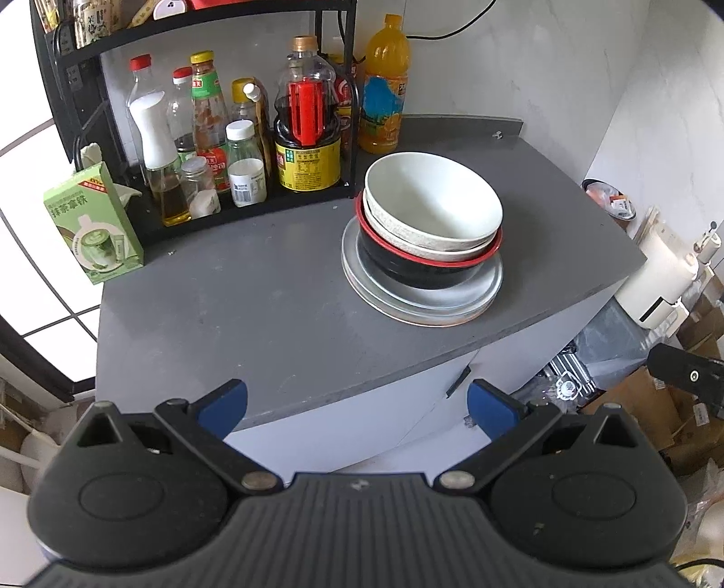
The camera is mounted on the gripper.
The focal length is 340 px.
Q: What is the Euclidean distance between the grey countertop near [281, 307] and the point at [234, 142]? (in mm) No need to be exact. If it isn't there, say "absent".
A: 243
Q: Find a white bowl and give the pixel. If it isn't there, say "absent".
A: [434, 199]
Q: Where in the image can you see any plates? If it isn't there, say "absent".
A: [420, 303]
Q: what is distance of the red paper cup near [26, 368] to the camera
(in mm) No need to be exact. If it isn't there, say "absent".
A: absent
